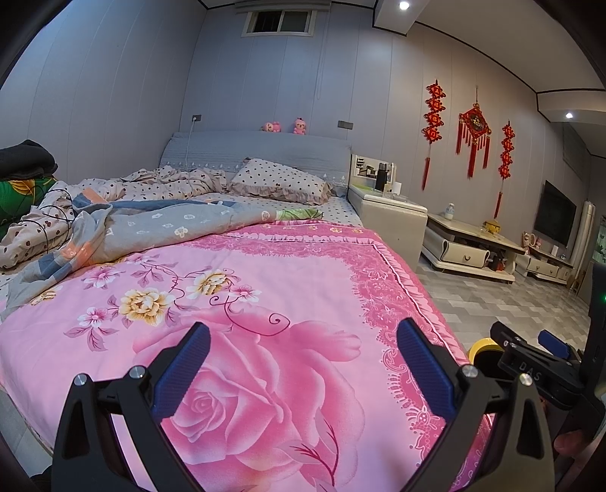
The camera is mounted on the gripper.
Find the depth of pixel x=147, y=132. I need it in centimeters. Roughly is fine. ~168 centimetres.
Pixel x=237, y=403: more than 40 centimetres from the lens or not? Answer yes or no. No.
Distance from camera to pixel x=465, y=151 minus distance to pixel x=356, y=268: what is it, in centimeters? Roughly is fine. ~151 centimetres.
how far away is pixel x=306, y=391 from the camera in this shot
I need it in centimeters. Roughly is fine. ~22 centimetres.
